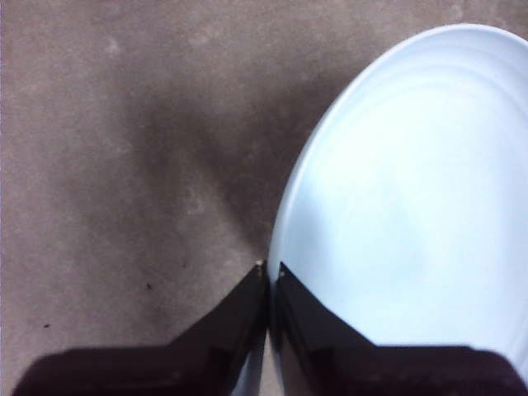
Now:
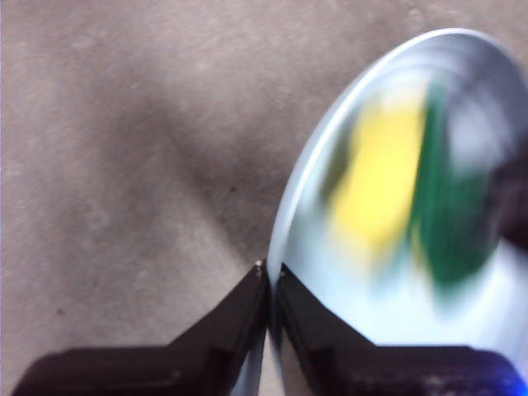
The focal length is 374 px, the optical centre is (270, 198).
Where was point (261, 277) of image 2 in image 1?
on the gripper
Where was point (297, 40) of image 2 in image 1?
hidden
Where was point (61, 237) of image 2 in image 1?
[159, 216]
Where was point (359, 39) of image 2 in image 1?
hidden
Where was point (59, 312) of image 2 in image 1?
[148, 286]
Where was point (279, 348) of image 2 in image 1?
on the gripper
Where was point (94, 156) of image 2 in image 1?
[197, 146]
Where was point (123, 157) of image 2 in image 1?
[223, 152]
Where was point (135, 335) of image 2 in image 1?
hidden
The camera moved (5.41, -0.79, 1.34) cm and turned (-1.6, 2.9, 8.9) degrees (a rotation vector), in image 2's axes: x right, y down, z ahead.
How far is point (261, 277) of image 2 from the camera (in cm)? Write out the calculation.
In image 1: it moves with the camera, so can't triangulate
Estimated depth ≈ 11.5 cm
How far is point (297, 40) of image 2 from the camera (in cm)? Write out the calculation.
In image 1: hidden, so can't triangulate
Estimated depth ≈ 32.9 cm
